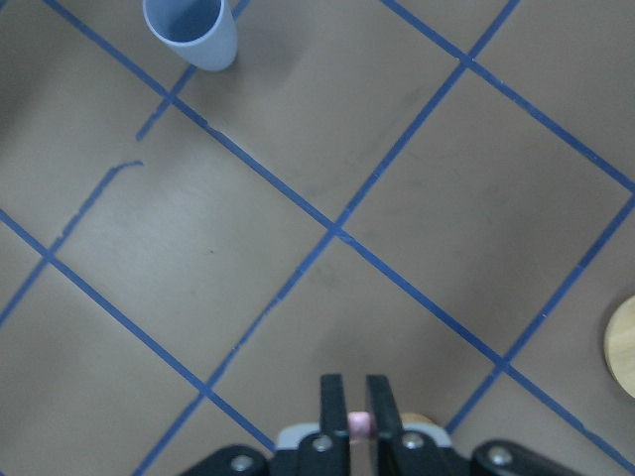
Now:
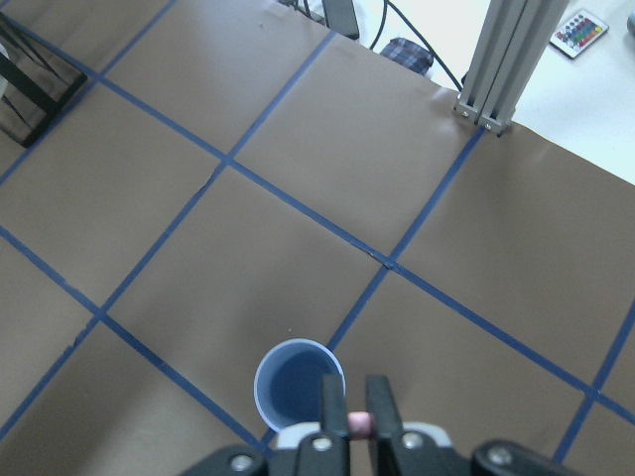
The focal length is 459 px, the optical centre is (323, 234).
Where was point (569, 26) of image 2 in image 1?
out of view
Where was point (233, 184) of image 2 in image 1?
out of view
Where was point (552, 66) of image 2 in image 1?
out of view
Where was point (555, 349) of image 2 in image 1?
[443, 25]
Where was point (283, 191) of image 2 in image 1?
out of view
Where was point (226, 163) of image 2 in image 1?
out of view
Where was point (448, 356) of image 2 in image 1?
[345, 28]
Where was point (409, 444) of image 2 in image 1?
on the gripper
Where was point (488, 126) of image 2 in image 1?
out of view
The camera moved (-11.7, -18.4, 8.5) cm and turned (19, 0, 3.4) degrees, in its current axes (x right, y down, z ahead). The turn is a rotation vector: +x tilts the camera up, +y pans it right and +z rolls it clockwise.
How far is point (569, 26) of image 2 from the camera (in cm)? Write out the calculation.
Same point in image 1: out of view, so can't triangulate
Depth by eye ≈ 71.2 cm
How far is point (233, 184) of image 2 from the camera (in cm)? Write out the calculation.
Same point in image 1: out of view, so can't triangulate
Depth by eye ≈ 57.9 cm
